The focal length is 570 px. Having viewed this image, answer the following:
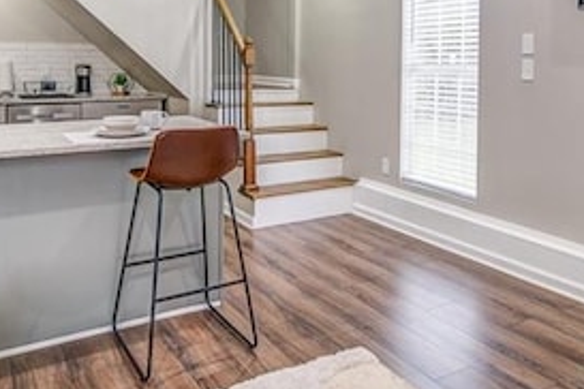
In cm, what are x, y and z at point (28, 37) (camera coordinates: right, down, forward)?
(-255, -152, 509)

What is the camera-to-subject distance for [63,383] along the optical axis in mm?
2325

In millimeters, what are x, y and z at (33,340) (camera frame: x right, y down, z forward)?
(-1172, 642, 2554)

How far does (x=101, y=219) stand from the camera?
8.60 ft

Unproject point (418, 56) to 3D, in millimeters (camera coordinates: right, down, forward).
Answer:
(927, -1062, 4293)

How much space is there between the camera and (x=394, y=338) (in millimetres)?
2844

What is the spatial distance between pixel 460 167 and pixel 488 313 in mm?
1248

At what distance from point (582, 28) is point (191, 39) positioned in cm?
306

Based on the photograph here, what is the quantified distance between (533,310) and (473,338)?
518 mm

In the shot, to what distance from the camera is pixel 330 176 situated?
5.09m

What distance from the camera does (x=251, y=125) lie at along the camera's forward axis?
4.57 metres

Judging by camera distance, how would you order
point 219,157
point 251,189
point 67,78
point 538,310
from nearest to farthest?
point 219,157 < point 538,310 < point 251,189 < point 67,78

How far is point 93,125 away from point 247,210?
179 centimetres

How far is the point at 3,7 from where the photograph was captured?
4.91m

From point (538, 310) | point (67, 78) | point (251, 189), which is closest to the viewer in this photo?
point (538, 310)

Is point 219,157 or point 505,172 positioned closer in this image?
point 219,157

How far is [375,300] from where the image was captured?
325 cm

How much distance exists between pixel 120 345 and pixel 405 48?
118 inches

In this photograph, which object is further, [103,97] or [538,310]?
[103,97]

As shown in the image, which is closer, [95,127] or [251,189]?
[95,127]

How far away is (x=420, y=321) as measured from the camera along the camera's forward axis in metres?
3.03

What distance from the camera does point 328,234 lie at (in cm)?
435

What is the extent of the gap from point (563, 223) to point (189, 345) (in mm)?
2246
